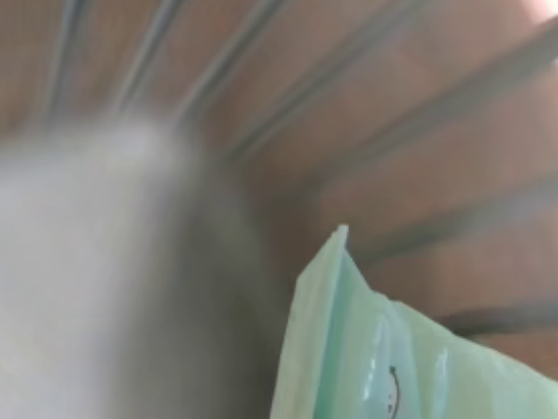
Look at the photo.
> I wonder if the surface at [395, 113] is further away from the camera than the surface at [184, 341].
no
> I wonder if the surface at [81, 140] is further away from the camera than the surface at [113, 17].
yes
> I wonder if the surface at [71, 180] is further away from the camera than the surface at [407, 97].
yes
> what is distance between the surface at [313, 77] and the surface at [407, 97]
In centimetres, please. Use a full sentence.
As the crow flies, the surface at [313, 77] to the surface at [407, 97] is 3.8 cm.
